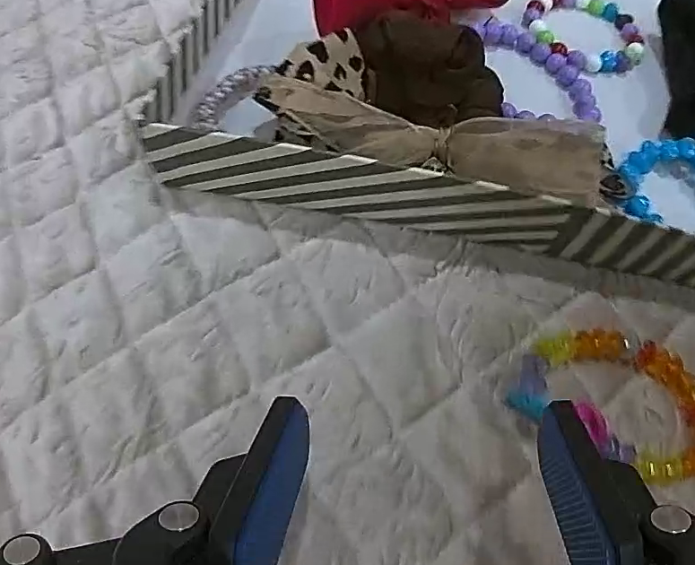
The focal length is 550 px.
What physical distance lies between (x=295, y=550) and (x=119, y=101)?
19.6 centimetres

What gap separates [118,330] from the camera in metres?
0.17

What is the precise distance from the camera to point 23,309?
177 millimetres

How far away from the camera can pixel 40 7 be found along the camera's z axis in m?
0.26

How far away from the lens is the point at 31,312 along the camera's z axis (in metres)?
0.18

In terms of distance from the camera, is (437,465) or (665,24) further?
(665,24)

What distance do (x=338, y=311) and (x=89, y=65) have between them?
0.18m

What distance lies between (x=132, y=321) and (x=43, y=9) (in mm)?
215

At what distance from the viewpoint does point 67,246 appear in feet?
0.62

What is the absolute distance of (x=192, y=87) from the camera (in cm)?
20.3

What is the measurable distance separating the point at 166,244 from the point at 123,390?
54 mm

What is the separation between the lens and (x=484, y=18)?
0.821ft

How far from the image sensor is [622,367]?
6.80 inches

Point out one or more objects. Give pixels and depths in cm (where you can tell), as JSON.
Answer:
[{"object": "orange-yellow bead bracelet", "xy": [653, 405]}, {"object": "striped tray", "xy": [357, 190], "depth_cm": 17.8}]

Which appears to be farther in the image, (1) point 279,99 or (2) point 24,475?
(1) point 279,99

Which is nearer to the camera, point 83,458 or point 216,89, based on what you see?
point 83,458

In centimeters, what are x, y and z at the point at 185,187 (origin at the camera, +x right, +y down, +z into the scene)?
(-6.1, -3.5, 19.9)

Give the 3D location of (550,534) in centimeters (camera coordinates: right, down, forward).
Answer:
(5.9, 7.7, 14.7)
